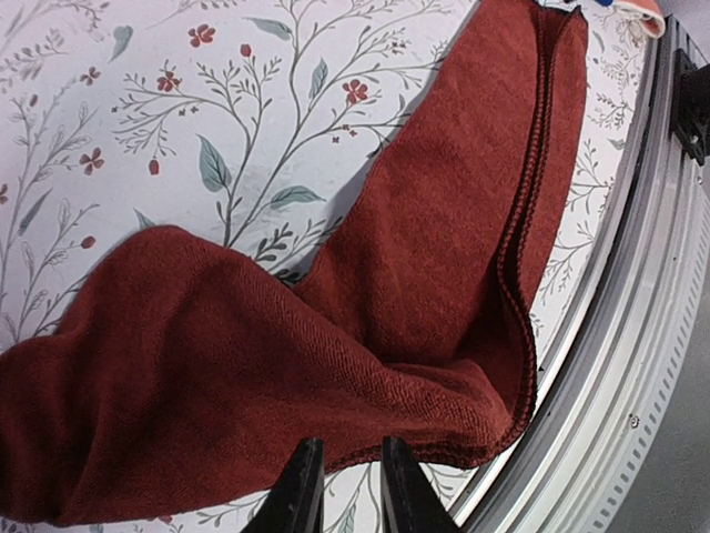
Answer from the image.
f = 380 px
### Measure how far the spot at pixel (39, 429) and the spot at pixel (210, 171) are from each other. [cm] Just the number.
15.4

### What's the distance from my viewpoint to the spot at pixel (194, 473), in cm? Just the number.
14.1

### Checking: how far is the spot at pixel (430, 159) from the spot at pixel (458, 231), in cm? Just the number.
4.1

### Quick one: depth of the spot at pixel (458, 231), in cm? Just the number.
19.4

